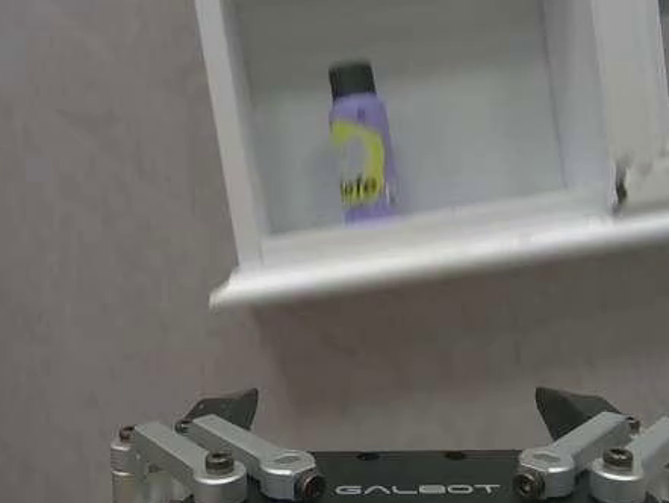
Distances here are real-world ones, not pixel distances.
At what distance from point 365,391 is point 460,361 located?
9.2 centimetres

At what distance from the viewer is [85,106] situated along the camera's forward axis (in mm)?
539

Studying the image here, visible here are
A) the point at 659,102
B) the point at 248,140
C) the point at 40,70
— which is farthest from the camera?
the point at 40,70

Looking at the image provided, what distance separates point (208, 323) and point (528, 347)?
29.3cm

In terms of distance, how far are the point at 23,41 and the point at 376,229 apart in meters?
0.362

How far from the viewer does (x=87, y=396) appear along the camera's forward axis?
55.2 cm

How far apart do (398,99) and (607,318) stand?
0.277m

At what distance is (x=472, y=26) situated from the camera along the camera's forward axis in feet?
1.715

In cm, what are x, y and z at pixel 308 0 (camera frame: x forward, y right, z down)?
(52.2, -2.2, -21.8)

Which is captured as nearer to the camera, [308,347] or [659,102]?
[659,102]

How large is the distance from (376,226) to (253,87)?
0.615ft

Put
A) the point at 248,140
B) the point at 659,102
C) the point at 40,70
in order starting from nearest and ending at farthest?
the point at 659,102
the point at 248,140
the point at 40,70

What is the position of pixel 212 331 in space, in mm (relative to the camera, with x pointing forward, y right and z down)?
(545, -109, 72)

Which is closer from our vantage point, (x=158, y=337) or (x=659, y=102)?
(x=659, y=102)

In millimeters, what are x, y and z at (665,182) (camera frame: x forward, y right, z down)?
(415, 239, -50)

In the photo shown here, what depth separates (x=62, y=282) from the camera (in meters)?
0.548

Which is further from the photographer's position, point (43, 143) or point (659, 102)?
point (43, 143)

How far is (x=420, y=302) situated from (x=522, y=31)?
0.258m

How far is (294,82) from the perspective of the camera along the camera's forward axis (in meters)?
0.528

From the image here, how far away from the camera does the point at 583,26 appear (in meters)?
0.433

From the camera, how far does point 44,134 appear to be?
0.541 meters

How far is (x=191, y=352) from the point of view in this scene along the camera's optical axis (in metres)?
0.546

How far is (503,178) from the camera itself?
52.9 centimetres
